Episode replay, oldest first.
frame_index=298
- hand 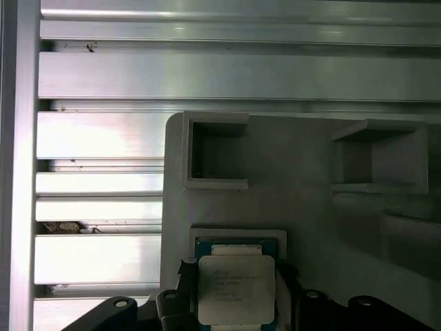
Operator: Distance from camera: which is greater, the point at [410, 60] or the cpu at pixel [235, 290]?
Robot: The point at [410, 60]
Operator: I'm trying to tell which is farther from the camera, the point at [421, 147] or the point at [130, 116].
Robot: The point at [130, 116]
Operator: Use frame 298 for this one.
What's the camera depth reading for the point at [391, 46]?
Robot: 18.9 centimetres
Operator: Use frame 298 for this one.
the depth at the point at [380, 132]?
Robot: 14.8 centimetres
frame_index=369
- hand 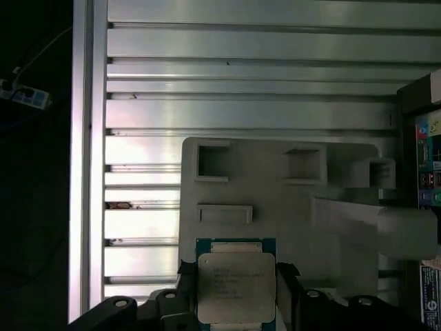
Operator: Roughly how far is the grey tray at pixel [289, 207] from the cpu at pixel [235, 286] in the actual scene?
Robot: 16.3 centimetres
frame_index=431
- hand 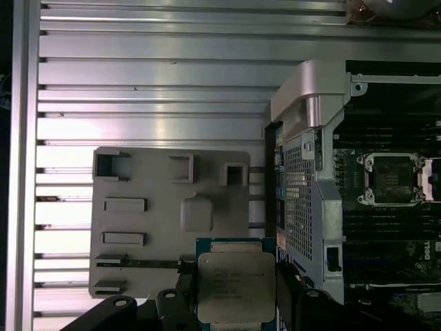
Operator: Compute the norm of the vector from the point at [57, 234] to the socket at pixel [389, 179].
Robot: 47.3 centimetres
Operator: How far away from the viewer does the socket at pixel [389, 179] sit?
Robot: 38.1 centimetres
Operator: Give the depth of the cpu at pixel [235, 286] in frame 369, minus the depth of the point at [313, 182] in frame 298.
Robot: -2.9 centimetres
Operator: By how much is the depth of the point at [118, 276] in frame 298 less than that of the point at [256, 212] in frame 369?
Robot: 11.8 centimetres
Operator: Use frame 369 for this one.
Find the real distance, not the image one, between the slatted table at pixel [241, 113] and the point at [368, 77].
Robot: 15.4 centimetres
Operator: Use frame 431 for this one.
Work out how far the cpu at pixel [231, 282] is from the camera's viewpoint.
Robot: 14.9 centimetres
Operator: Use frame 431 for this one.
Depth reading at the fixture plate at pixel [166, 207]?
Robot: 38.0 centimetres
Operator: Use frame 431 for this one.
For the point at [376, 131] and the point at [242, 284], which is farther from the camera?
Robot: The point at [376, 131]
